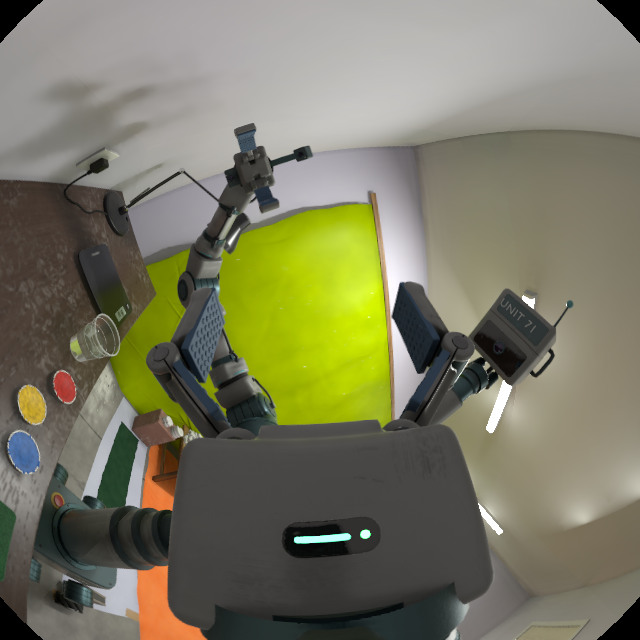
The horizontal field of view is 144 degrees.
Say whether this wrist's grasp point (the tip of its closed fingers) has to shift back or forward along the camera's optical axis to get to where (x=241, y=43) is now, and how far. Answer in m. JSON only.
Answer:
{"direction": "forward", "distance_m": 0.051}

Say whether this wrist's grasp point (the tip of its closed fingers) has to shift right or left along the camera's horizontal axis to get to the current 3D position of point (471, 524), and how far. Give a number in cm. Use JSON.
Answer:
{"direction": "right", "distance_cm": 3.9}

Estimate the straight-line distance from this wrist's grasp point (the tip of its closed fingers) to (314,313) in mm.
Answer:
1554

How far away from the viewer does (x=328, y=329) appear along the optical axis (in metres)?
1.762

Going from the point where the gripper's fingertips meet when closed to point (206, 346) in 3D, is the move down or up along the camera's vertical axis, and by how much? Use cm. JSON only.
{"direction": "down", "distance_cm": 2.3}

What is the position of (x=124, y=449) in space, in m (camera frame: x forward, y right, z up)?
(1.067, -1.167, -0.773)

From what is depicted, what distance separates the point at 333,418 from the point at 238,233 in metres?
1.876

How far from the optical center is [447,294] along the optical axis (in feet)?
5.864

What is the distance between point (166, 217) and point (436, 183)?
171.8 cm

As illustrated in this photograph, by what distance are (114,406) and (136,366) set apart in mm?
311

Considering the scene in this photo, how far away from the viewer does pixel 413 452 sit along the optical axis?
0.165 feet

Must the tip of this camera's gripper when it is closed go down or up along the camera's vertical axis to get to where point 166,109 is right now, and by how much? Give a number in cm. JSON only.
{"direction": "up", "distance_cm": 38.7}

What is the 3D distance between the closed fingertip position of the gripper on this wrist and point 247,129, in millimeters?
260

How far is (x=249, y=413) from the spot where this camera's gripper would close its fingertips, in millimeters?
464

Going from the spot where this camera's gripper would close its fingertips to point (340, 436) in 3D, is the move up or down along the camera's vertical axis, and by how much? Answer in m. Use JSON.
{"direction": "down", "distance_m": 0.039}

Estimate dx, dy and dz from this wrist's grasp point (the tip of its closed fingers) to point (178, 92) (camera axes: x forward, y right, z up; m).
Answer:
(0.126, -0.235, 0.377)

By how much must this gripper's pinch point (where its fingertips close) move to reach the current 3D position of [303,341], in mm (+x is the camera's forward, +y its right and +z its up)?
(1585, -106, -156)

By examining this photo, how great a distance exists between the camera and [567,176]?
60.7cm

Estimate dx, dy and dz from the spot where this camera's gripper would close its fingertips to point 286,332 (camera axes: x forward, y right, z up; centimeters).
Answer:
(151.7, -21.2, -9.2)

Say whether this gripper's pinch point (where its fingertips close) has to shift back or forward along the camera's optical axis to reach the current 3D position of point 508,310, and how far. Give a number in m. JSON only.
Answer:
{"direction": "forward", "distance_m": 0.239}
